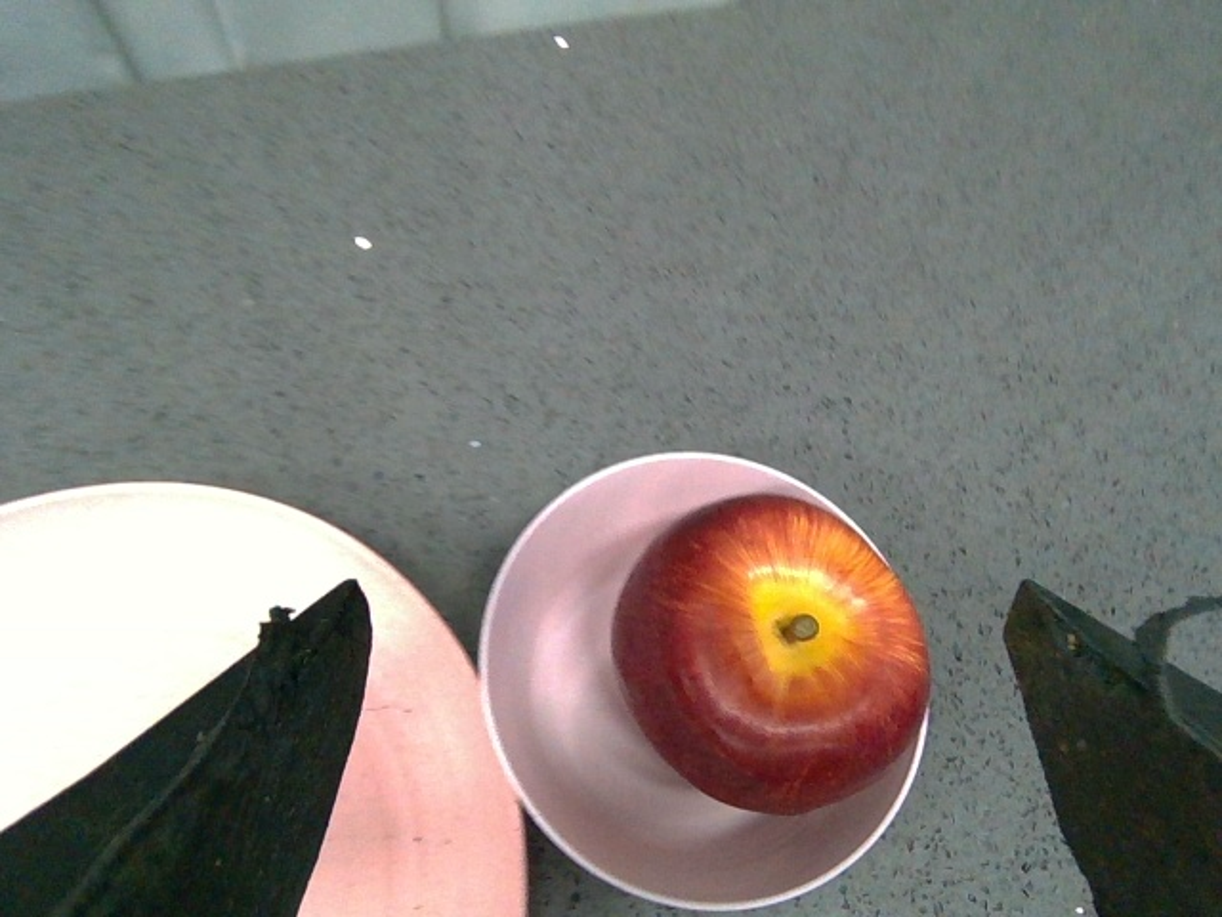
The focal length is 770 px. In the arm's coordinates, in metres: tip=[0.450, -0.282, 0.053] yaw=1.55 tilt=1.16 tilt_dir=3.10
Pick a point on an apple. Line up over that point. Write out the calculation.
Apple: at (770, 650)
Going straight down, the gripper lands at: (614, 821)
Gap right in the picture ≈ 0.032 m
Gap up in the picture ≈ 0.027 m
Picture right, in the arm's axes = (cos(yaw), sin(yaw)) = (cos(1.55), sin(1.55)) = (0.021, 1.000)
Picture up, in the arm's axes = (-sin(yaw), cos(yaw)) = (-1.000, 0.021)
Move = gap right × picture right + gap up × picture up = 0.032 × (0.021, 1.000) + 0.027 × (-1.000, 0.021) = (-0.026, 0.033) m
New position = tip + move = (0.450, -0.282) + (-0.026, 0.033) = (0.424, -0.249) m
Length of the move = √((-0.026)² + 0.033²) = 0.042 m
Already lined up (within 0.02 m)? 0.042 ≥ 0.02, so no
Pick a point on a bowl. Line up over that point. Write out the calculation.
Bowl: at (583, 768)
Going straight down, the gripper lands at: (614, 821)
Gap right in the picture ≈ -0.008 m
Gap up in the picture ≈ 0.015 m
Picture right, in the arm's axes = (cos(yaw), sin(yaw)) = (cos(1.55), sin(1.55)) = (0.021, 1.000)
Picture up, in the arm's axes = (-sin(yaw), cos(yaw)) = (-1.000, 0.021)
Move = gap right × picture right + gap up × picture up = -0.008 × (0.021, 1.000) + 0.015 × (-1.000, 0.021) = (-0.015, -0.008) m
New position = tip + move = (0.450, -0.282) + (-0.015, -0.008) = (0.435, -0.290) m
Length of the move = √((-0.015)² + (-0.008)²) = 0.017 m
Already lined up (within 0.02 m)? 0.017 < 0.02, so yes
